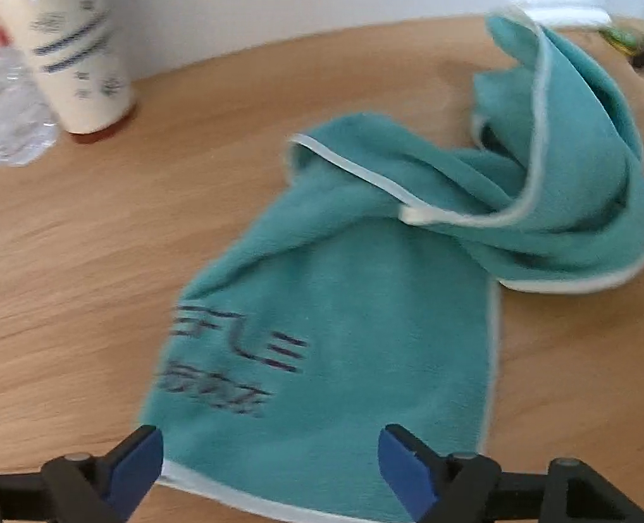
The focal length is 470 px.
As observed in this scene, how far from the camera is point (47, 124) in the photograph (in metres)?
0.36

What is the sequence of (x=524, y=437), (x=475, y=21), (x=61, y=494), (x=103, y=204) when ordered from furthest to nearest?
(x=475, y=21) → (x=103, y=204) → (x=524, y=437) → (x=61, y=494)

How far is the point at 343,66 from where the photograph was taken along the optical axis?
393 mm

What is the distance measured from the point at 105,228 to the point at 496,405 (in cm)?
26.6

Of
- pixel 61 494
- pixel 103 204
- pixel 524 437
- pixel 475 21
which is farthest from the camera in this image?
pixel 475 21

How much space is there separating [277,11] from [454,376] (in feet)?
1.22

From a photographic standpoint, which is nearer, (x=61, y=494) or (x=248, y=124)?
(x=61, y=494)

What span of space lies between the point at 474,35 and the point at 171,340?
0.41m

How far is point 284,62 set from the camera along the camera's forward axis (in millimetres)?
403

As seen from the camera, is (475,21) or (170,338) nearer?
(170,338)

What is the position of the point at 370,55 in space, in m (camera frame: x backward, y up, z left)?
(-0.402, 0.187, -0.047)

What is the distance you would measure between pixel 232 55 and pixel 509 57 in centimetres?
26.3

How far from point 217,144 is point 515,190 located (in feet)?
0.70

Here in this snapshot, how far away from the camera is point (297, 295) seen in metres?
0.24

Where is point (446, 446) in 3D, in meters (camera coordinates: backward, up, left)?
(-0.199, -0.082, -0.058)

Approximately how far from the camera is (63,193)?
0.33 m

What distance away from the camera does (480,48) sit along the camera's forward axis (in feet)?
1.34

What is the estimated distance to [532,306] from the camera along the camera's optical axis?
0.25 metres

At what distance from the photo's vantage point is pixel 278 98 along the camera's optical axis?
369mm

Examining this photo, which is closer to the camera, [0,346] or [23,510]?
[23,510]

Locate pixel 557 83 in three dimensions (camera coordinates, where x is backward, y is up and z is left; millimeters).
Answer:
(-214, 95, -124)

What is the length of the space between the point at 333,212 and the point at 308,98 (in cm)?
16.4

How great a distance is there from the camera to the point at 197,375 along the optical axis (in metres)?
0.21
